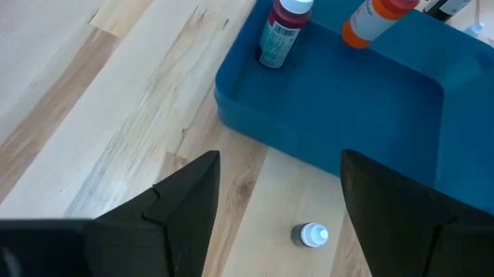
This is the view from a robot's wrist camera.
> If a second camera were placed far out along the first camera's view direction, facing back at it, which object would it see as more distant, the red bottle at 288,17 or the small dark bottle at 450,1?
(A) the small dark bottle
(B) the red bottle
(B) the red bottle
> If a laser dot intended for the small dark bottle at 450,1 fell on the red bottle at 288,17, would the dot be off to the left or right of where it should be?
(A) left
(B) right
(A) left
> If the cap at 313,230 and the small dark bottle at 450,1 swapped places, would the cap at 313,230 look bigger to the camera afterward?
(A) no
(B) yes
(A) no
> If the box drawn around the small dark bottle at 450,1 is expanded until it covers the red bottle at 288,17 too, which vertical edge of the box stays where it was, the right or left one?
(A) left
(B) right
(B) right
